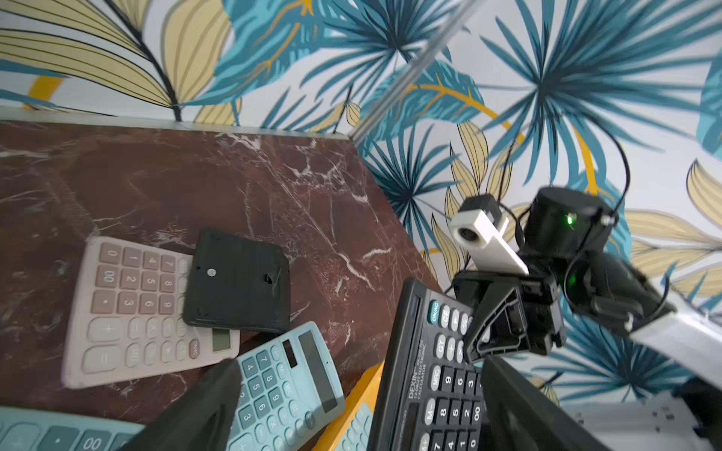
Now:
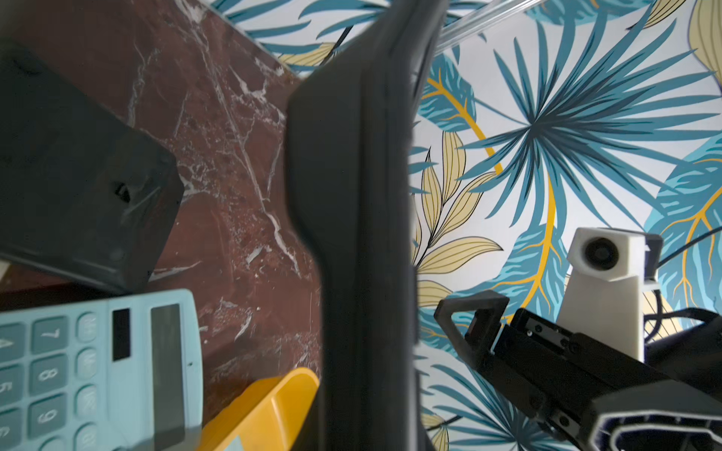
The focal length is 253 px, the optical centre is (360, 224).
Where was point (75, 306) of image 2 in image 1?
[267, 343]
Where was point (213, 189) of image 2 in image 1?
[302, 253]
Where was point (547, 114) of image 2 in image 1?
[551, 70]
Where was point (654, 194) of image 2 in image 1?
[697, 100]
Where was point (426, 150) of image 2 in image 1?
[448, 146]
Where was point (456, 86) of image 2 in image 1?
[456, 81]
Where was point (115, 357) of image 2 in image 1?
[291, 366]
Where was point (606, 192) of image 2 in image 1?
[640, 118]
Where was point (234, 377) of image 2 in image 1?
[352, 369]
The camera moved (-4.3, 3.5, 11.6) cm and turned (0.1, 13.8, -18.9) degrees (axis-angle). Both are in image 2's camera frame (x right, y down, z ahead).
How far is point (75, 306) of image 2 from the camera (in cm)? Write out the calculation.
Same point in image 1: (267, 343)
Lens distortion: small, but non-square pixels can throw off triangulation
Depth ≈ 16.8 cm
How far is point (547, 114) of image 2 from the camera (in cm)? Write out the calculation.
Same point in image 1: (551, 70)
Lens distortion: small, but non-square pixels can throw off triangulation
Depth ≈ 55.6 cm
